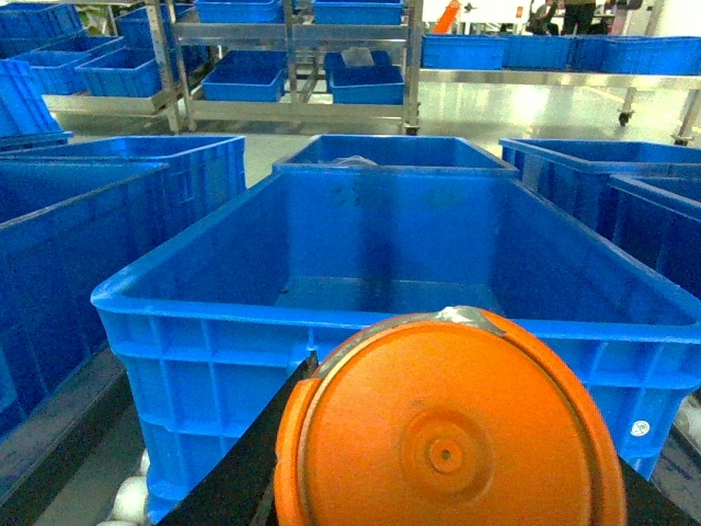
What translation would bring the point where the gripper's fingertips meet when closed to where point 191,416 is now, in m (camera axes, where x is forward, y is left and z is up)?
(0.142, 0.102, -0.058)

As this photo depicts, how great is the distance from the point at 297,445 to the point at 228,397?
18.4cm

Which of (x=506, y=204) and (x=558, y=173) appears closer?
(x=506, y=204)

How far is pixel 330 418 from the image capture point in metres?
0.069

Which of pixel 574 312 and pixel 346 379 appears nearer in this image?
pixel 346 379

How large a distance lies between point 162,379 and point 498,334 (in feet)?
0.709

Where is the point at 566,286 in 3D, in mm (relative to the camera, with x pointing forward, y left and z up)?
(376, -178, -13)

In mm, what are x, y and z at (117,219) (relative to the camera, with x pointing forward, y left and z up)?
(514, 281, 61)

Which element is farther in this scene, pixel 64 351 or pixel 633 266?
pixel 64 351

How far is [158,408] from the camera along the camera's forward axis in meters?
0.246

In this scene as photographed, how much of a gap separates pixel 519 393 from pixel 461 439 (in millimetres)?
13

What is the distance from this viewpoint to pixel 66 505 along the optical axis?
1.040 ft

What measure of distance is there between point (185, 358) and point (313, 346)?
0.066m

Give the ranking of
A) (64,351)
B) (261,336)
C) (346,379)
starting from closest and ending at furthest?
(346,379)
(261,336)
(64,351)

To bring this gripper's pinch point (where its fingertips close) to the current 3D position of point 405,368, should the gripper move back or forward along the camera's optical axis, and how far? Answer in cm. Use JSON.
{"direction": "back", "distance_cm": 3.8}

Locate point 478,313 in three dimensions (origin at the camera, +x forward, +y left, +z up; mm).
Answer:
(70, -19, -7)

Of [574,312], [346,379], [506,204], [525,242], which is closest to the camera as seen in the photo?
[346,379]

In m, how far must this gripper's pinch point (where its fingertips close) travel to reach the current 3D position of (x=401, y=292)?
0.516

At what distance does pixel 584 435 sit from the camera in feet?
0.214

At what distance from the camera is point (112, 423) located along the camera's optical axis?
0.385 meters

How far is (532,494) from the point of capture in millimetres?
66

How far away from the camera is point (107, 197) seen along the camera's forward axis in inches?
19.28

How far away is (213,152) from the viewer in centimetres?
85.8

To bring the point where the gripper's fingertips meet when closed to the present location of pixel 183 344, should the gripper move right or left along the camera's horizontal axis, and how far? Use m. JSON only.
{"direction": "left", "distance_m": 0.098}

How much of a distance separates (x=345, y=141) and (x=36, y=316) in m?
0.759

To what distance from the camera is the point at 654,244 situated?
0.517 metres
